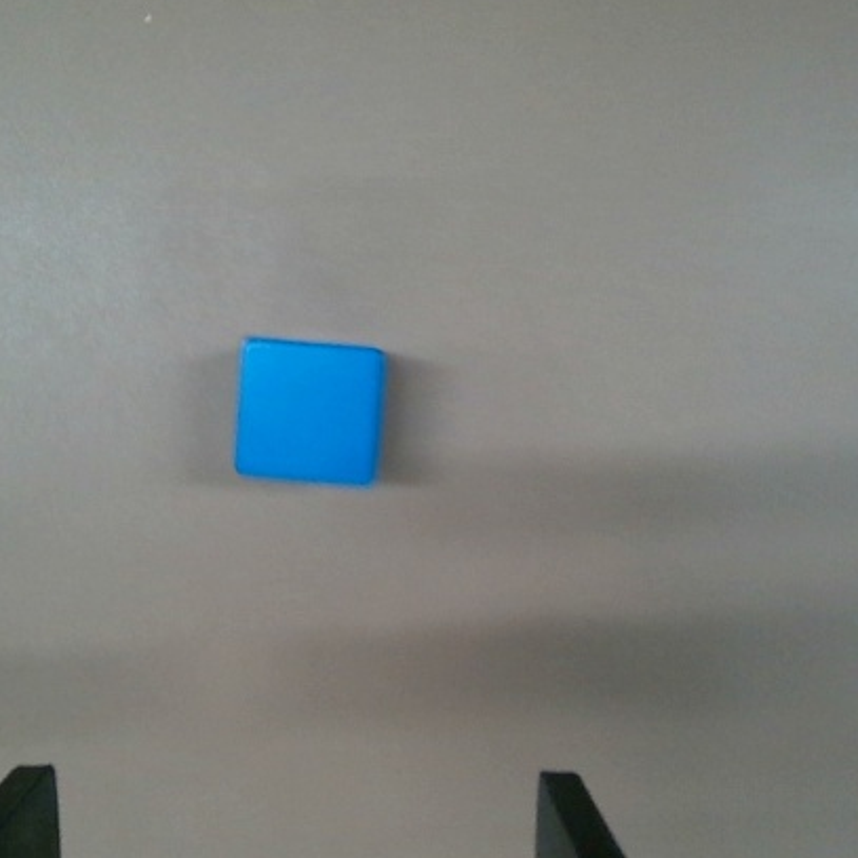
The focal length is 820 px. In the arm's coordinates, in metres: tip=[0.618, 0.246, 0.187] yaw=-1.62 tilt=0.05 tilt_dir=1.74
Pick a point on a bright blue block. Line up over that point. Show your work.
Bright blue block: pixel (308, 397)
Going straight down, the gripper lands at: (352, 580)
Gap right in the image ≈ -0.011 m
Gap up in the image ≈ 0.078 m
Image right, in the arm's axes = (cos(yaw), sin(yaw)) = (cos(-1.62), sin(-1.62)) = (-0.049, -0.999)
Image up, in the arm's axes = (-sin(yaw), cos(yaw)) = (0.999, -0.049)
Move = gap right × image right + gap up × image up = -0.011 × (-0.049, -0.999) + 0.078 × (0.999, -0.049) = (0.078, 0.007) m
New position = tip + move = (0.618, 0.246) + (0.078, 0.007) = (0.696, 0.253) m
Length of the move = √(0.078² + 0.007²) = 0.078 m
Lined up to begin with (within 0.02 m)? 0.078 ≥ 0.02, so no
